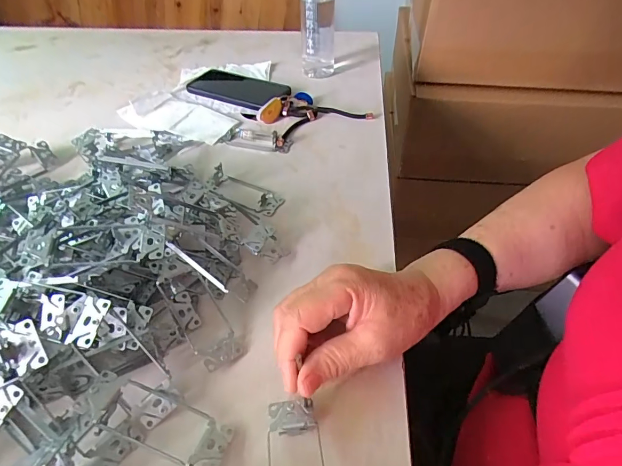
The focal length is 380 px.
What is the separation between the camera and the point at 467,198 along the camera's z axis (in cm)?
93.1

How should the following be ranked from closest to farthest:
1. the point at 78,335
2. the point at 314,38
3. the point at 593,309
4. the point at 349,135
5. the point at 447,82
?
the point at 593,309
the point at 78,335
the point at 349,135
the point at 314,38
the point at 447,82

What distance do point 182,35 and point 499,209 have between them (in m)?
0.717

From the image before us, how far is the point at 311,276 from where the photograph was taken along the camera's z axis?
37.8 cm

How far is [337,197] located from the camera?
1.489 ft

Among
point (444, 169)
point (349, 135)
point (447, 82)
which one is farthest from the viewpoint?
point (444, 169)

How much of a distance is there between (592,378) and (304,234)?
0.884 ft

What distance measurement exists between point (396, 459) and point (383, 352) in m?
0.075

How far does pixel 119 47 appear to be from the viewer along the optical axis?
2.457ft

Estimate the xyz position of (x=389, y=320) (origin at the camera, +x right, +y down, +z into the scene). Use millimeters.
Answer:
(54, 61, 268)

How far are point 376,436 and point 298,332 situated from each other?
98 mm

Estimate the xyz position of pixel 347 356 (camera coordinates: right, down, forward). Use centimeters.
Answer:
(2.5, 8.5, 26.4)

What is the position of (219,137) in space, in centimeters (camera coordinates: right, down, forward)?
(-12.8, -13.4, 53.8)

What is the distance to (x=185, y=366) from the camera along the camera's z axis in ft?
1.024

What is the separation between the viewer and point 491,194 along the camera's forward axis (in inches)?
35.97

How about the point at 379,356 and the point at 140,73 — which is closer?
the point at 379,356

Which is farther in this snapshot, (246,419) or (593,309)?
(246,419)

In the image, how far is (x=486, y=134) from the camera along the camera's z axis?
0.829m

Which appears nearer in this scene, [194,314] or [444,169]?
[194,314]

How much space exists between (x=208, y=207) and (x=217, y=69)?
15.19 inches

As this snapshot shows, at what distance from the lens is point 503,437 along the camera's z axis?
33.2 cm

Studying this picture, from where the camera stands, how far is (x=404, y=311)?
27.7 cm

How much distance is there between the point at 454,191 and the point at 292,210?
61.5 centimetres
